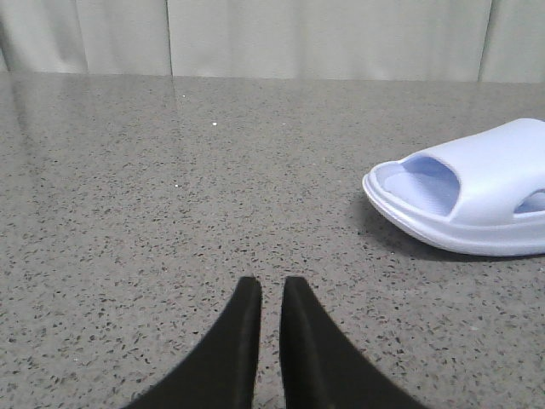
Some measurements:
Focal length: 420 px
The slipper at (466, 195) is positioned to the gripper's right.
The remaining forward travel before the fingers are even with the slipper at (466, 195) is 0.119 metres.
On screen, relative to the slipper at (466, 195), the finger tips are lower.
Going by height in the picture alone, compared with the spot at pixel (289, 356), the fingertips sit higher.
